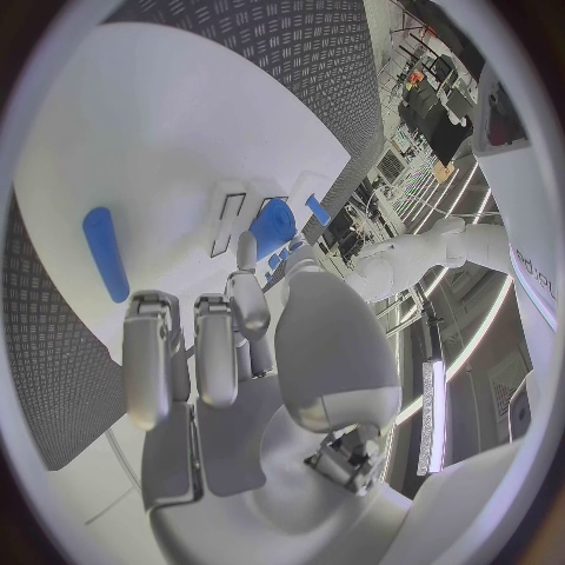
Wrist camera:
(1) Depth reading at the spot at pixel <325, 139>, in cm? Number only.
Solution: 15.8
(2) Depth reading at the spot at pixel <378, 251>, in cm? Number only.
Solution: 34.6
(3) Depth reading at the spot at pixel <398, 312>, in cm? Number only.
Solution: 211.6
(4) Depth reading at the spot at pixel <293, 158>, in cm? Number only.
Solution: 14.4
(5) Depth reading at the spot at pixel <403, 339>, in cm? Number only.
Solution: 197.1
